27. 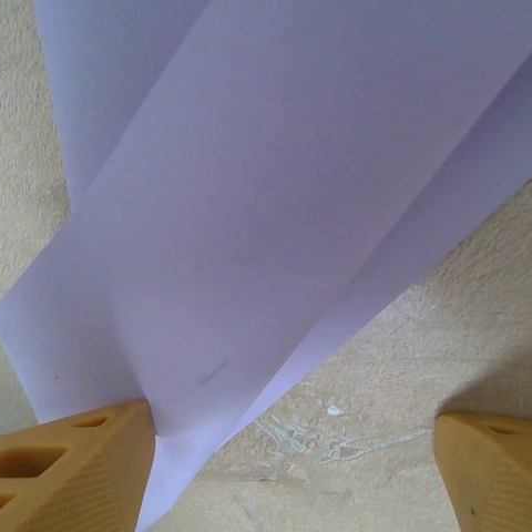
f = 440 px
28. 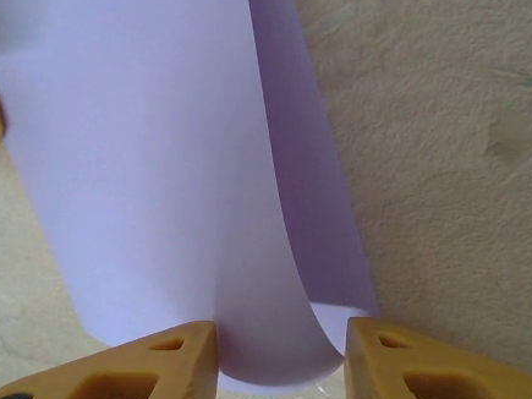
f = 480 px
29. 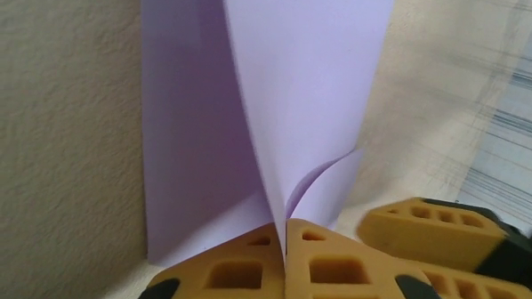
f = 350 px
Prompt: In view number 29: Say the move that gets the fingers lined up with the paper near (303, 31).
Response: Right 0.5 centimetres and up 4.9 centimetres

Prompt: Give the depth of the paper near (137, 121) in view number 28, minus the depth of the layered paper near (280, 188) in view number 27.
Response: 3.9 centimetres

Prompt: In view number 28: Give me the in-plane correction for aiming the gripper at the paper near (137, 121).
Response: Left 3.2 centimetres and up 3.5 centimetres

